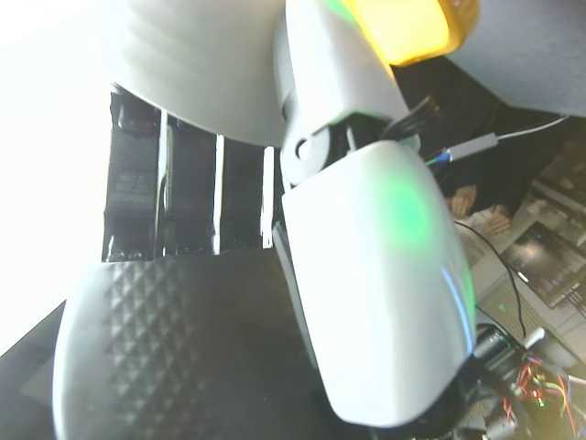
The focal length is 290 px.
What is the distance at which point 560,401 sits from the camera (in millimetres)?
364

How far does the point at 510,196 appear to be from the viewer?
1116mm
